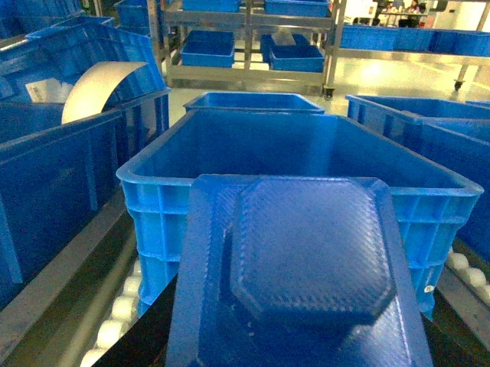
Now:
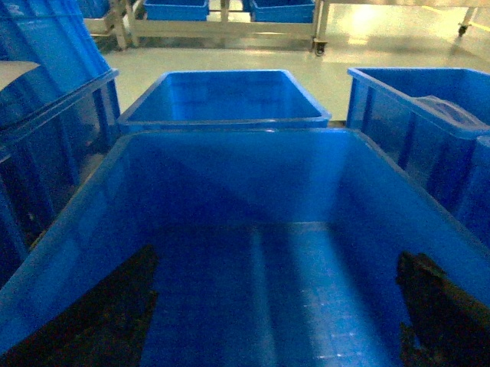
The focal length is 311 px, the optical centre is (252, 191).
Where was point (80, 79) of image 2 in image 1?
[151, 88]
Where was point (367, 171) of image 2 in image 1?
[347, 134]
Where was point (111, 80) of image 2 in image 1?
[166, 94]
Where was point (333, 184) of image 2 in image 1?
[327, 153]
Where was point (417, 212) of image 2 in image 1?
[370, 141]
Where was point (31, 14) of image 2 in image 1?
[129, 42]
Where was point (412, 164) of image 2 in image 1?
hidden
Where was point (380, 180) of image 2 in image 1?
[354, 135]
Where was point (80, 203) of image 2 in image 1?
[178, 125]
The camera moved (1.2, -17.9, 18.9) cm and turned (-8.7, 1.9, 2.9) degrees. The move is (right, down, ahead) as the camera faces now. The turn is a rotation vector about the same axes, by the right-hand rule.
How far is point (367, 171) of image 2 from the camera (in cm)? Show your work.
In image 1: (347, 134)
Lens distortion: small
With the camera's turn undone = (347, 134) rotated by (8.7, -1.9, -2.9) degrees = (335, 79)
Parallax in y = 79 - 171 = -92 px
Pixels from centre = 79 - 191 = -112 px
Depth = (focal length * move down - pixels from centre * move ahead) / parallax = (311 * (-17.9) - (-112) * 18.9) / (-92) = (-5566.9 - (-2116.8)) / (-92) = -3450.1 / (-92) = 37.5 cm
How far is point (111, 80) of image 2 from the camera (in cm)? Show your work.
In image 1: (166, 94)
Lens distortion: small
With the camera's turn undone = (166, 94) rotated by (8.7, -1.9, -2.9) degrees = (143, 43)
Parallax in y = 43 - 80 = -37 px
Pixels from centre = 43 - 191 = -148 px
Depth = (focal length * move down - pixels from centre * move ahead) / parallax = (311 * (-17.9) - (-148) * 18.9) / (-37) = (-5566.9 - (-2797.2)) / (-37) = -2769.7 / (-37) = 74.9 cm
